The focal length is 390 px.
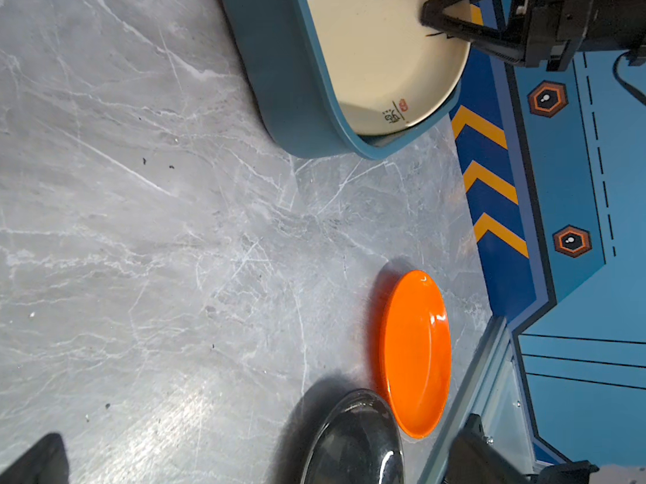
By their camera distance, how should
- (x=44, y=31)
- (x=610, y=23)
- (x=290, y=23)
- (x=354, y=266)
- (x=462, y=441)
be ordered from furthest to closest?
1. (x=354, y=266)
2. (x=610, y=23)
3. (x=290, y=23)
4. (x=44, y=31)
5. (x=462, y=441)

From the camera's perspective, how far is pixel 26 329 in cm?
15.2

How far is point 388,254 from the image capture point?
420mm

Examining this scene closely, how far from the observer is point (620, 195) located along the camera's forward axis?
59.4 cm

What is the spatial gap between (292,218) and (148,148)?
123 mm

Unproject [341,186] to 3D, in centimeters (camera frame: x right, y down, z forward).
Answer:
(1.3, -4.6, 35.8)

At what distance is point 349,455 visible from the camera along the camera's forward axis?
33.2cm

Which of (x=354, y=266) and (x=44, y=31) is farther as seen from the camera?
(x=354, y=266)

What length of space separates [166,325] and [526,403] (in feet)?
2.474

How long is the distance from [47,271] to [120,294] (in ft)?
0.120

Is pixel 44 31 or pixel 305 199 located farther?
pixel 305 199

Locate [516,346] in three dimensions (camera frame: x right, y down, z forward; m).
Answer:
(0.325, 0.169, 0.747)

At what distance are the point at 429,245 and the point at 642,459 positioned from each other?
52.5cm

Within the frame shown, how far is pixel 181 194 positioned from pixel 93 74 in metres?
0.074

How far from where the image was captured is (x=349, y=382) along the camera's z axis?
1.149ft

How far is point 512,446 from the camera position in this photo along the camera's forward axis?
0.707m

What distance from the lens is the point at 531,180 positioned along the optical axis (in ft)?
2.092

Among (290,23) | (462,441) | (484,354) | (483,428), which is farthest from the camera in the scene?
(484,354)

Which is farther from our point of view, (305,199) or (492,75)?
(492,75)

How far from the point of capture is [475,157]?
0.664 metres

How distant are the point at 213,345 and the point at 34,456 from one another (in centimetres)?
16.2

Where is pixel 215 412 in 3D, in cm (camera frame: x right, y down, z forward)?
(-6.6, 9.6, 23.0)

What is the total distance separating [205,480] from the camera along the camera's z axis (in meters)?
0.223
